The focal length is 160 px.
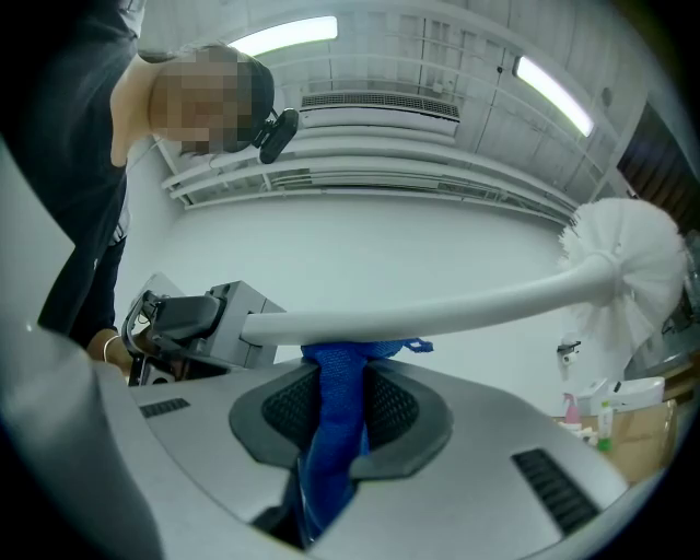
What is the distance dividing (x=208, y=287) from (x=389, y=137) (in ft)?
5.99

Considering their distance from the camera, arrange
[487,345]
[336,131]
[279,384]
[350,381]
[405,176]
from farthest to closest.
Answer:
[405,176] > [336,131] > [487,345] > [350,381] > [279,384]

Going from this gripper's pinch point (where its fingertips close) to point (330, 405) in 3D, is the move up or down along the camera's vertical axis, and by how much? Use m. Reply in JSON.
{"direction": "down", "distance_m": 0.025}

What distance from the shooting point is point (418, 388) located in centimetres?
6.2

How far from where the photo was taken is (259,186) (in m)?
1.69

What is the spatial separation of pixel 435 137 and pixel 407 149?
0.944 feet

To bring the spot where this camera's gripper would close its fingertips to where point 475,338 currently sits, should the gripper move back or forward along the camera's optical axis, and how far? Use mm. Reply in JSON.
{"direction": "forward", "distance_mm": 670}

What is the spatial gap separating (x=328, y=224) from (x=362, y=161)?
606 mm

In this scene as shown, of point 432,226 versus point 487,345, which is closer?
point 487,345

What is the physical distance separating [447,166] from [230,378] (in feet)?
5.62

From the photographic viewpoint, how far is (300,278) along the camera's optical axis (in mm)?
1045

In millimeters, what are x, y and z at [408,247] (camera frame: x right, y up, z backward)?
(450, 205, -1153)

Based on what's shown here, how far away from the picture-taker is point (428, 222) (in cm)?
129.8

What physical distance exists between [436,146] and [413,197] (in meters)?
0.54

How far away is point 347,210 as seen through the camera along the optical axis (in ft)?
4.57

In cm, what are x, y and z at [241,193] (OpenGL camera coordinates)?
(-126.4, 99.4, -166.5)

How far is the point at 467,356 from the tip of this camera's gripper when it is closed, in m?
0.99

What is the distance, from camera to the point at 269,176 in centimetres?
138.8

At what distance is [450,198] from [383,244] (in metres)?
0.89

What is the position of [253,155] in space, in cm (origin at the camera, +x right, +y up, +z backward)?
(-82.5, 106.1, -115.5)

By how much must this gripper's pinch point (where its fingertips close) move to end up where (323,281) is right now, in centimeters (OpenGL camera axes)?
(-14.0, 1.7, -91.9)

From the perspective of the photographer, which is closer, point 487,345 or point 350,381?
point 350,381

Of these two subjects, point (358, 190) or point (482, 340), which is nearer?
point (482, 340)

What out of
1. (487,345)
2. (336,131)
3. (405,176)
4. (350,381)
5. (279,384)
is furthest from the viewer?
(405,176)

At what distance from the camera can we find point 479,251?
1.13 meters

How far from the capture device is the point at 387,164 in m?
1.20

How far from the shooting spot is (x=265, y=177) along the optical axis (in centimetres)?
136.3
